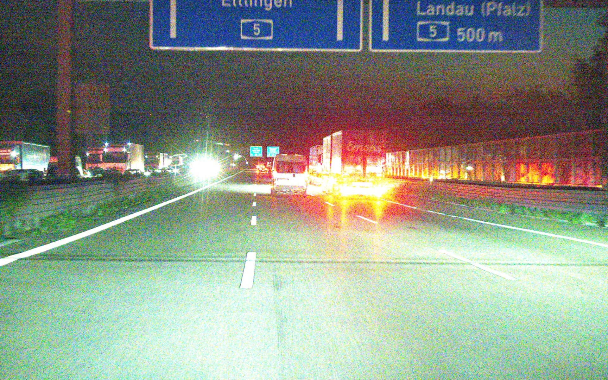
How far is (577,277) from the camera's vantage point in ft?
50.2

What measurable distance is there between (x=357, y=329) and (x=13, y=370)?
11.1 ft

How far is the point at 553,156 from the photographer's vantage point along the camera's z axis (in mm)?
49396

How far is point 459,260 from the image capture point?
18.3 m

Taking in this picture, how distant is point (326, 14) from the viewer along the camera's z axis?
3582 centimetres

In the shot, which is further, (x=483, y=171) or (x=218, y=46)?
(x=483, y=171)

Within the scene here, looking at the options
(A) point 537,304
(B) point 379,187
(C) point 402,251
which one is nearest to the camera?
(A) point 537,304

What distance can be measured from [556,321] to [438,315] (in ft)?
3.86

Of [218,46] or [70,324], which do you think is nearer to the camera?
[70,324]

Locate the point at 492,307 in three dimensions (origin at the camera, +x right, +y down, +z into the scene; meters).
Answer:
(2.09, 1.32, 11.91)

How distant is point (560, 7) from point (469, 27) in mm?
3010

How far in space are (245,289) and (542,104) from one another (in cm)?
5780

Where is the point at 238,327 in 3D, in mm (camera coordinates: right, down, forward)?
(-597, 1318, 10194)

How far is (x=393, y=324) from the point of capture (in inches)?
410

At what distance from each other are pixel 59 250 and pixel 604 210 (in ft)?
73.3

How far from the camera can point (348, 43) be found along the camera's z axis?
35908 millimetres

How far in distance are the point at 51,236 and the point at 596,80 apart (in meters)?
35.6

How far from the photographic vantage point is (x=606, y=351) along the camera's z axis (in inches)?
355

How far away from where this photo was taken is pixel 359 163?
6139 cm

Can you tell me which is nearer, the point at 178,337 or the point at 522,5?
the point at 178,337

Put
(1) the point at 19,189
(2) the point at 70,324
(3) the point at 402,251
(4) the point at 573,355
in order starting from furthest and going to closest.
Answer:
(1) the point at 19,189 > (3) the point at 402,251 > (2) the point at 70,324 > (4) the point at 573,355

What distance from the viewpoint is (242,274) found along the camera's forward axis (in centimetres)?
1531

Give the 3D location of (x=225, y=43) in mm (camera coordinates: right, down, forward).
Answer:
(-2524, -4692, 35830)
